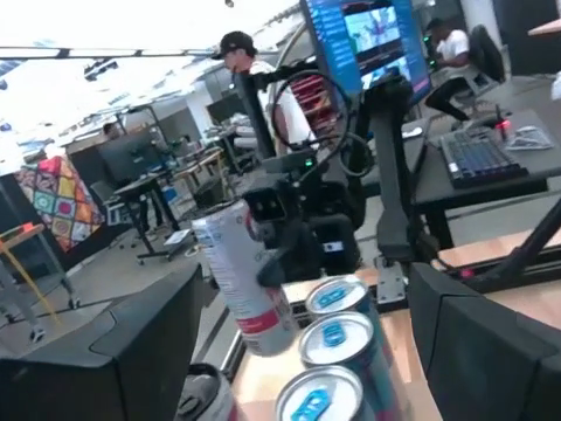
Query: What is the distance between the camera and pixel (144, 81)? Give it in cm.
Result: 519.2 centimetres
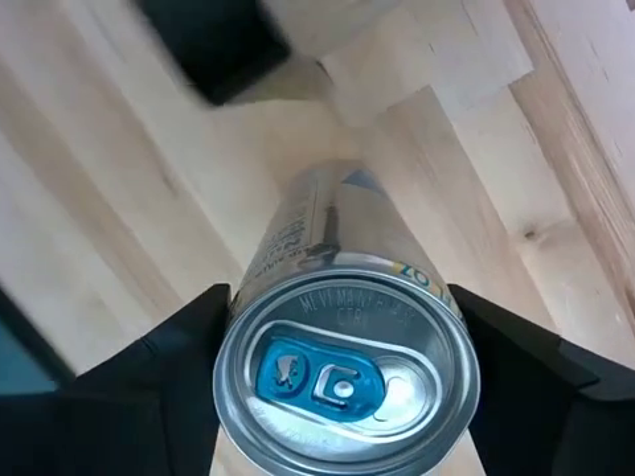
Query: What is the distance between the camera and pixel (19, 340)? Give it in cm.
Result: 27.2 centimetres
